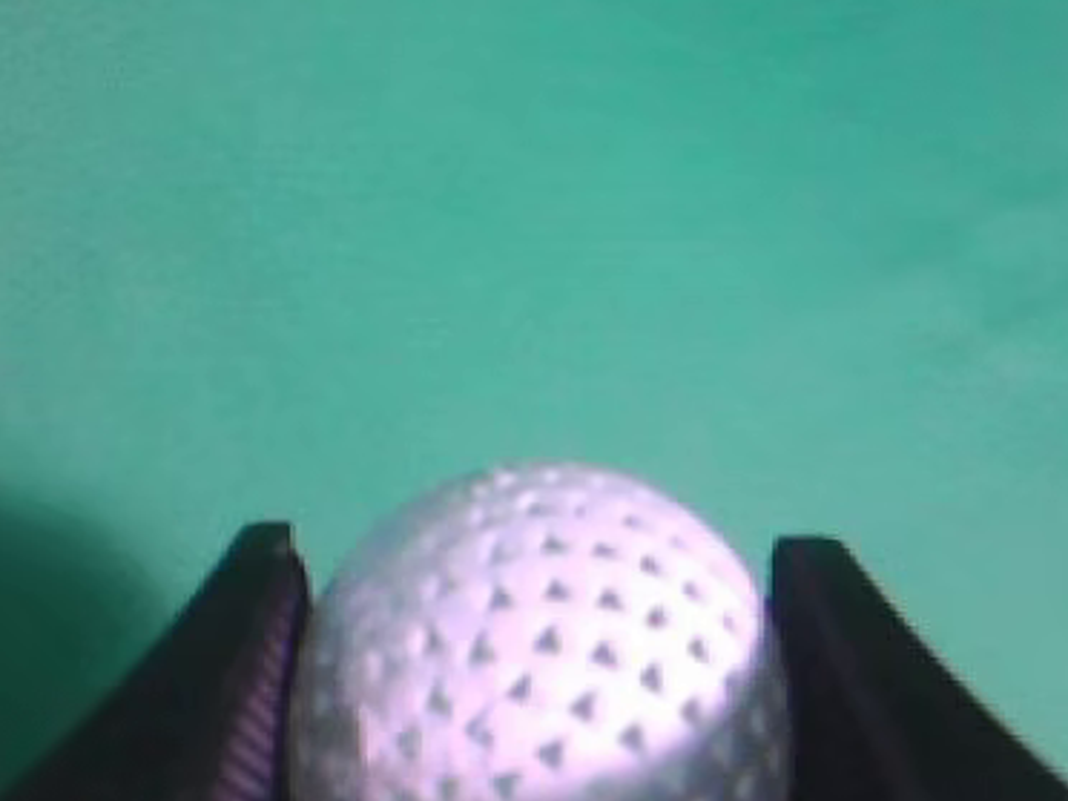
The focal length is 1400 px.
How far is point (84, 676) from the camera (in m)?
0.217
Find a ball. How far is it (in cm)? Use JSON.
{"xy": [544, 696], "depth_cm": 9.5}
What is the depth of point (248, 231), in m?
0.279
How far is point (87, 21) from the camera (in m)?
0.317
